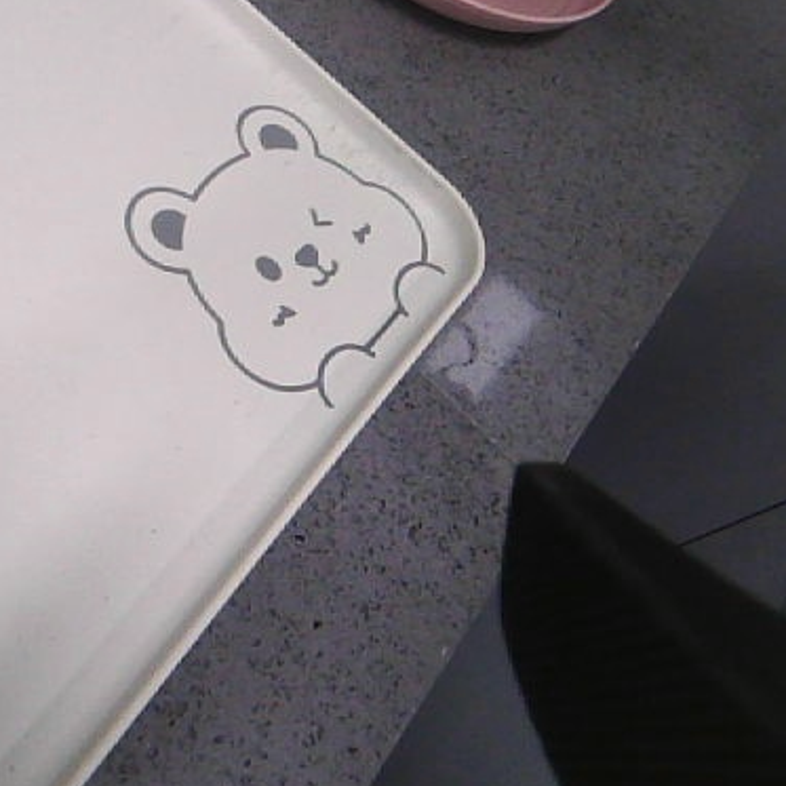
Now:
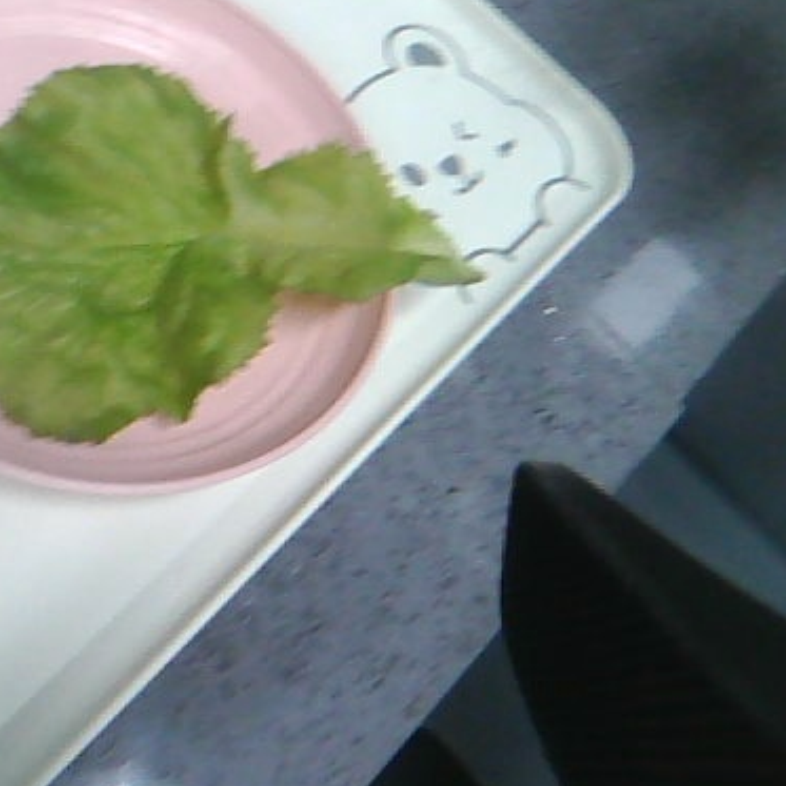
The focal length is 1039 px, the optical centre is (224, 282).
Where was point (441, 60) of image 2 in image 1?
[294, 142]
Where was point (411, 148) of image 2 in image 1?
[265, 239]
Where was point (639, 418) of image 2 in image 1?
hidden
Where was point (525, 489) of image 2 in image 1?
on the gripper
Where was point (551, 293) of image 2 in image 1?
[414, 388]
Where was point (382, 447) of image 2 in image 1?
[245, 577]
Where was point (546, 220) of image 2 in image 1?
[406, 309]
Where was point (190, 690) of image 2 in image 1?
out of view
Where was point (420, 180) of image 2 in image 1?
[274, 274]
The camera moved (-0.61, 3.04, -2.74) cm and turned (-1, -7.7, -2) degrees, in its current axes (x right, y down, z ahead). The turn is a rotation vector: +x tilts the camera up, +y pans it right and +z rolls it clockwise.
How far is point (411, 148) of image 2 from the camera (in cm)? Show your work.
Same point in image 1: (265, 239)
Lens distortion: small
Without the rotation = (265, 239) rotated by (1, 7.7, 2) degrees = (408, 224)
Disparity in y = 224 − 148 = 76 px
Pixels from centre = 224 − 282 = -58 px
Depth = (focal length × move down − pixels from centre × move ahead) ÷ disparity = (1039 × 3.04 − (-58) × (-2.74)) ÷ 76 = (3158.56 − 158.92) ÷ 76 = 2999.64 ÷ 76 = 39.5 cm
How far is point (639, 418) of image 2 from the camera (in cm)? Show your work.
Same point in image 1: hidden, so can't triangulate
Estimated depth ≈ 37.7 cm
